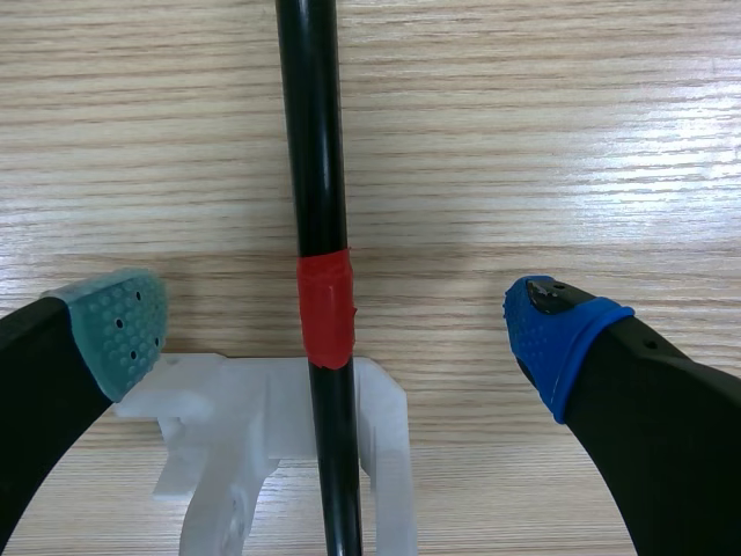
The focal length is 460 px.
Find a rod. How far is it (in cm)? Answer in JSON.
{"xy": [312, 139], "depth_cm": 9.4}
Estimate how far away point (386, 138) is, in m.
0.122
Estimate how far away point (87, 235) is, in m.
0.135
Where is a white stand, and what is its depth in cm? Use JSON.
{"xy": [233, 428], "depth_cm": 13.2}
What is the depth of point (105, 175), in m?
0.126
